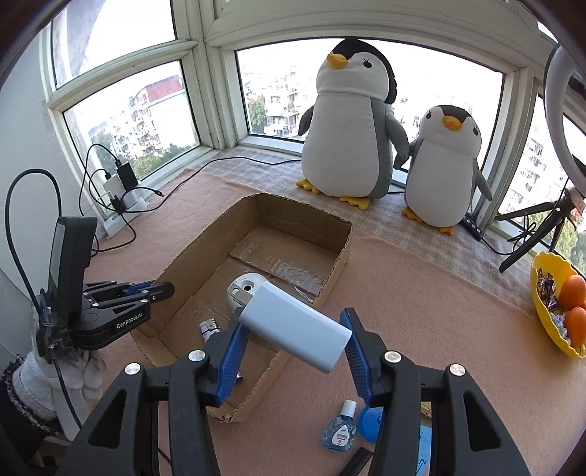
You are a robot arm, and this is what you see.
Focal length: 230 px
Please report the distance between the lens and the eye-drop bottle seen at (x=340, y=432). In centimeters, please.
It's about 16.0 cm away.
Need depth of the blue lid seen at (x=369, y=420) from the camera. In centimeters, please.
16.4 cm from the camera.
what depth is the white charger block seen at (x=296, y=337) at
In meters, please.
It's 0.089 m away.
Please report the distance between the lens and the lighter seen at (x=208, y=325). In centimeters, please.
Roughly 24.3 cm from the viewpoint.
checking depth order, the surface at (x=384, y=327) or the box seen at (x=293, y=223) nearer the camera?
The surface at (x=384, y=327) is closest.
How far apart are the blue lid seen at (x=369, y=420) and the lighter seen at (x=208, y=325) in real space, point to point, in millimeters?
About 204 mm apart.
